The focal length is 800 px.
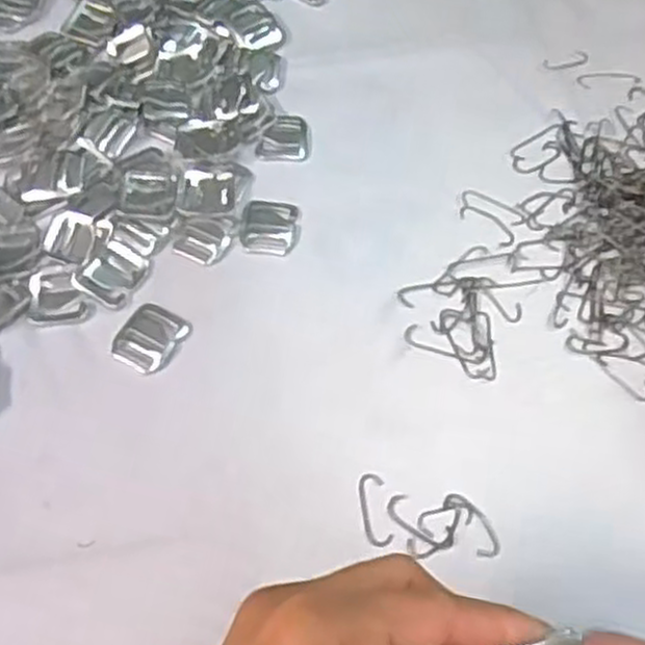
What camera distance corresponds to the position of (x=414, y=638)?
0.222 m

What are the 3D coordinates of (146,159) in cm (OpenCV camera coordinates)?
(-10.3, -9.5, 47.0)

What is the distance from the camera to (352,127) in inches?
19.55

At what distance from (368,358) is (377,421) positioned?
0.115ft

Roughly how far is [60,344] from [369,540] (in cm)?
18.4

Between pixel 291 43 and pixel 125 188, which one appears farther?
pixel 291 43

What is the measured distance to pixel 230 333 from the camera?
0.423 m

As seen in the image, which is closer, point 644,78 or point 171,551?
point 171,551

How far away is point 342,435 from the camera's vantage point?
15.46 inches

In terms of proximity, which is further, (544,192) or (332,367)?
(544,192)

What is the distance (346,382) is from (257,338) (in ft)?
0.174

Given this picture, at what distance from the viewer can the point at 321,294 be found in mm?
434

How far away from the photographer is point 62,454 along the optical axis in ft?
1.276

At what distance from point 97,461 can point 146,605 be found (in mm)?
71

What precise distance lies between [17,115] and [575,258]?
1.117 feet

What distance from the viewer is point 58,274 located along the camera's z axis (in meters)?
0.433

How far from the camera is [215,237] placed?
45.0 cm

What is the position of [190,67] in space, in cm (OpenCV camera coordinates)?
(-8.4, -16.2, 50.7)

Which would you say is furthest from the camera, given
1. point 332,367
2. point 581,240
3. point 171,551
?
point 581,240

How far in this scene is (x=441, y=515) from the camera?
0.375 meters

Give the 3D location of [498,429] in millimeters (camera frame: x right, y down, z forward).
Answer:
(87, 53, 398)

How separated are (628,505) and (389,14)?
361 mm

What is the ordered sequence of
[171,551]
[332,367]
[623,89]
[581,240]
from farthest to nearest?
1. [623,89]
2. [581,240]
3. [332,367]
4. [171,551]
